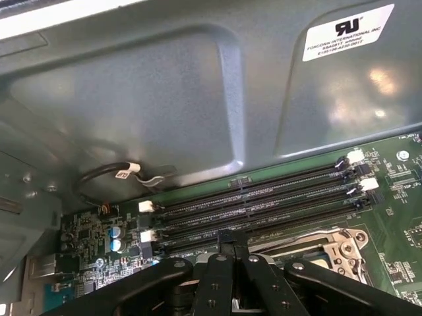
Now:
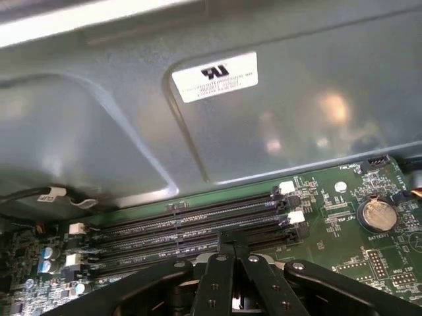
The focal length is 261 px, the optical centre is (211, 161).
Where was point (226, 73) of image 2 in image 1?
[356, 28]
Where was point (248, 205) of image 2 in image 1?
[314, 177]
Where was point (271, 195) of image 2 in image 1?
[336, 166]
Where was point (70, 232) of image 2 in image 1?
[141, 209]
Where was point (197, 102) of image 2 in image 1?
[313, 61]
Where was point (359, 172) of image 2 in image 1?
[419, 141]
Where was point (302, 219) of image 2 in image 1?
[376, 185]
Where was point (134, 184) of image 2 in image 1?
[205, 158]
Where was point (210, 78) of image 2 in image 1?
[340, 33]
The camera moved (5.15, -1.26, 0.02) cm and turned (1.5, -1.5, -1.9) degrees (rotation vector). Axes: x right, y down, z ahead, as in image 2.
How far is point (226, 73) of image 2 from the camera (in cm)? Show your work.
Match in image 1: (356, 28)
Lens distortion: small
With the camera's turn undone = (356, 28) rotated by (-1.5, 1.5, 1.9) degrees = (367, 40)
Parallax in x = 367 - 226 = 141 px
Pixels from centre = 367 - 211 = 156 px
Depth = (focal length × move right - pixels from centre × move ahead) / parallax = (261 × 5.15 - 156 × 0.02) / 141 = (1344.15 - 3.12) / 141 = 1341.03 / 141 = 9.5 cm
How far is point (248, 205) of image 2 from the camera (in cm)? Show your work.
Match in image 1: (314, 177)
Lens distortion: small
With the camera's turn undone = (314, 177) rotated by (-1.5, 1.5, 1.9) degrees = (321, 188)
Parallax in x = 321 - 248 = 73 px
Pixels from centre = 321 - 211 = 110 px
Depth = (focal length × move right - pixels from centre × move ahead) / parallax = (261 × 5.15 - 110 × 0.02) / 73 = (1344.15 - 2.2) / 73 = 1341.95 / 73 = 18.4 cm
